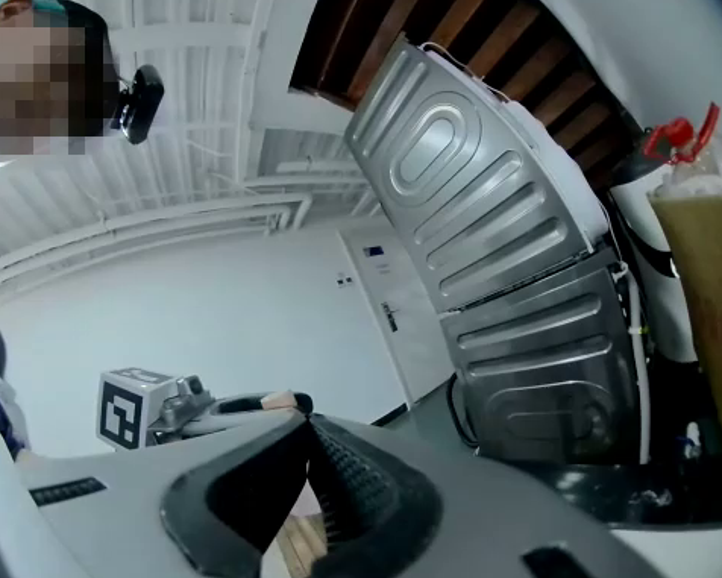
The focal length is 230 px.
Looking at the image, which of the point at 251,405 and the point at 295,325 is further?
the point at 295,325

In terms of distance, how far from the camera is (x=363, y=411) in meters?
2.032

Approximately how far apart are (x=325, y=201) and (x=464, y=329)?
2.410 metres

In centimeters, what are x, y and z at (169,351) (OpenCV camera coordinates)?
(-149.1, 49.5, 136.3)

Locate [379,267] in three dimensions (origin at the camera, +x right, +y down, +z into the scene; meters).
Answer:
(0.228, -0.252, 2.753)

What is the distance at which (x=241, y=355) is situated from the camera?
1.659 metres

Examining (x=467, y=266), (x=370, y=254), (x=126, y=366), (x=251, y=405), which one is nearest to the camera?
(x=251, y=405)

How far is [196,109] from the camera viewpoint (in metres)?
1.040

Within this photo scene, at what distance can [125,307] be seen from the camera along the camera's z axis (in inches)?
49.63

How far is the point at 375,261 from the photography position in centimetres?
275.2

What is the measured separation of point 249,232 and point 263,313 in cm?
85.2

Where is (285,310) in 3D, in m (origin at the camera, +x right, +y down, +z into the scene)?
(-0.680, 0.195, 1.995)

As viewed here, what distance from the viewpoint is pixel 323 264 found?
2377mm

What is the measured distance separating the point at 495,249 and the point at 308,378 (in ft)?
5.804

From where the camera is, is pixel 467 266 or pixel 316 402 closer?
pixel 467 266

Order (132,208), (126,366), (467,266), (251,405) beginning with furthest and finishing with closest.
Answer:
(132,208) → (126,366) → (467,266) → (251,405)

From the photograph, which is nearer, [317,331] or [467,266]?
[467,266]

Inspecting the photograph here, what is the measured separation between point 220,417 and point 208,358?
1787 mm

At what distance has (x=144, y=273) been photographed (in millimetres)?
1427

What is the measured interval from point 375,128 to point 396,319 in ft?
6.826

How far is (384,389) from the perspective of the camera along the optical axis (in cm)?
223.0

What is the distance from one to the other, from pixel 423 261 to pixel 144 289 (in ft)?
6.909

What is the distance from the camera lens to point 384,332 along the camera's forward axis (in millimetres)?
2453
